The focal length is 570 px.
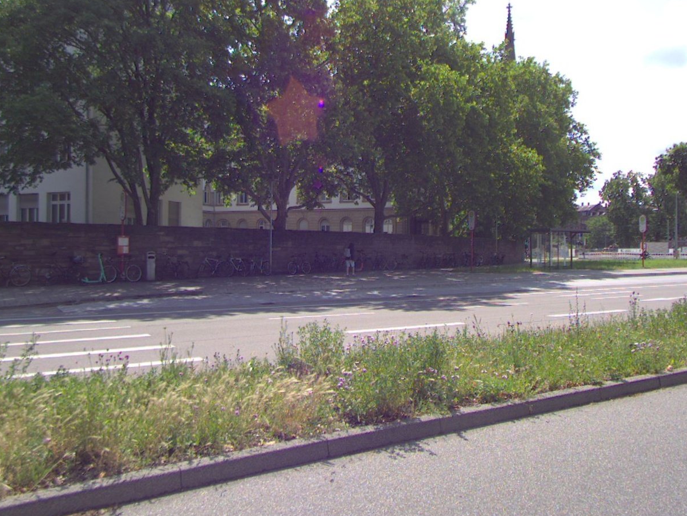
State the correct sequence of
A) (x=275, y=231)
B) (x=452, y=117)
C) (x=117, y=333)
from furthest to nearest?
(x=275, y=231) → (x=452, y=117) → (x=117, y=333)

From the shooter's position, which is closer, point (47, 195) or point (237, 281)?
point (237, 281)

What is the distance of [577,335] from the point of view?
7.77 m

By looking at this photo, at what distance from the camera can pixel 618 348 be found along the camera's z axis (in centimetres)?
659

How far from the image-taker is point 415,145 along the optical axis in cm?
2945

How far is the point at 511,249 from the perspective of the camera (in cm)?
6203

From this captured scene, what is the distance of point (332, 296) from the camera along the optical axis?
18.4 m

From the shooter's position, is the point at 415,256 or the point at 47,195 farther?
the point at 415,256

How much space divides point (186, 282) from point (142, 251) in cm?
349

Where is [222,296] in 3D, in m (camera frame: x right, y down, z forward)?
(-3.88, 1.19, 18.04)

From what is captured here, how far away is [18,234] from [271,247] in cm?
1168

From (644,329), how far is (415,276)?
17354mm

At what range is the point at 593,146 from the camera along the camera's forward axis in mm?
53292

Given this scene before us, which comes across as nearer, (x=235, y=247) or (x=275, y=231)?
(x=235, y=247)

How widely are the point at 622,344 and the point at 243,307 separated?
921 centimetres

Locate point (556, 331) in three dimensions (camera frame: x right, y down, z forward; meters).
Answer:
(2.93, 0.97, 7.99)

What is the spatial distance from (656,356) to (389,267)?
25517 millimetres

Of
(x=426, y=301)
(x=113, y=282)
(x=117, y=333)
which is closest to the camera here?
(x=117, y=333)

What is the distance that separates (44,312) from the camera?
1308 centimetres

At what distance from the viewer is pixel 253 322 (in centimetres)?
1108

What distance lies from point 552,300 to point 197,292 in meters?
11.1

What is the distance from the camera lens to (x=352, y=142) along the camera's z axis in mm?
21331

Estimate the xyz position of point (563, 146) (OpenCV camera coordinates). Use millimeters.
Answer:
(17730, -8645, 46096)
